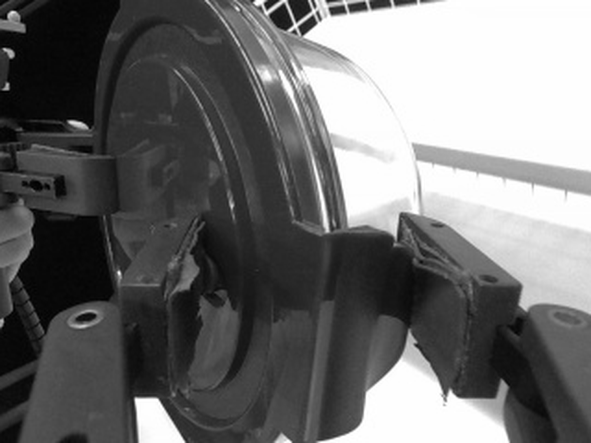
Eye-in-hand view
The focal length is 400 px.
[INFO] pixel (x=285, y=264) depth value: 3.0 inches.
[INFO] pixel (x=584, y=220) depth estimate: 13.7 inches.
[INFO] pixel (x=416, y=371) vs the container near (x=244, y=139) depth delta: 9.8 inches.
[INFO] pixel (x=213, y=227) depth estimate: 3.7 inches.
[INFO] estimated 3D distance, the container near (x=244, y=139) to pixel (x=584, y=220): 14.3 inches.
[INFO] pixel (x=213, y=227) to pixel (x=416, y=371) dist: 11.5 inches.
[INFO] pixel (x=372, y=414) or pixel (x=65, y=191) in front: Pixel (x=65, y=191).
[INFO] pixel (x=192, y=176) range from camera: 4.0 inches.
